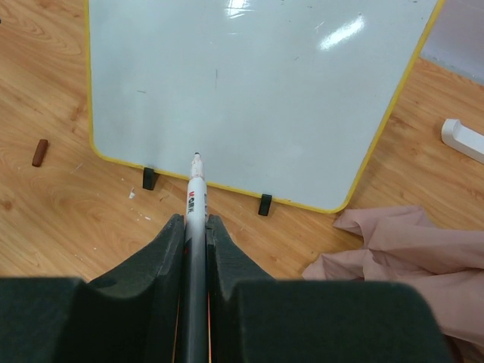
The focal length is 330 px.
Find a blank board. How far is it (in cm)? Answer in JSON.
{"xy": [254, 82], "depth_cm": 35.5}
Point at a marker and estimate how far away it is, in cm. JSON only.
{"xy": [190, 311], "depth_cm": 10.0}
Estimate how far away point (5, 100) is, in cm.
51.6
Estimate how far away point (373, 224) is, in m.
0.394
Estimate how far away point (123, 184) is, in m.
0.464
